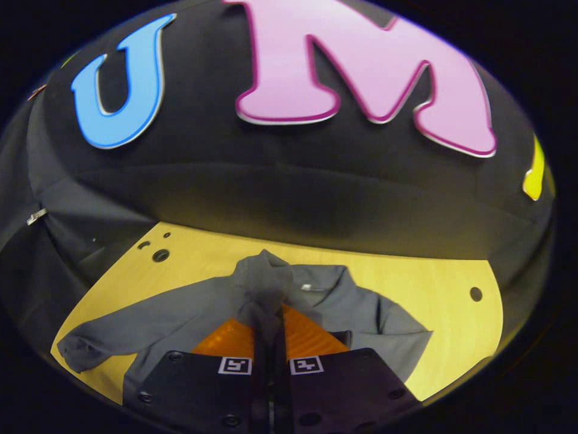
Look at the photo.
Out of pixel <395, 290> and pixel <275, 323>, the one further from the camera is pixel <395, 290>.
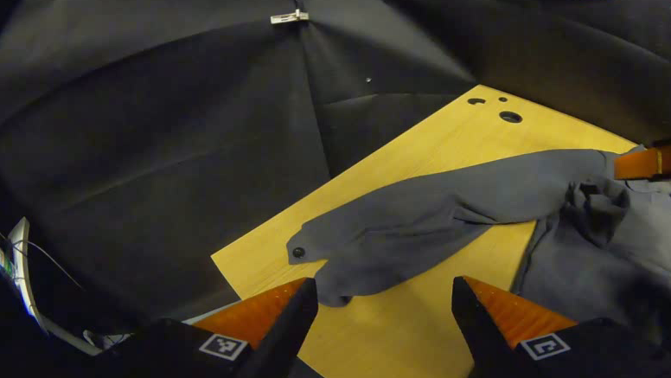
Out of pixel <294, 215> and pixel <437, 73>, the one further from the camera is pixel <437, 73>.
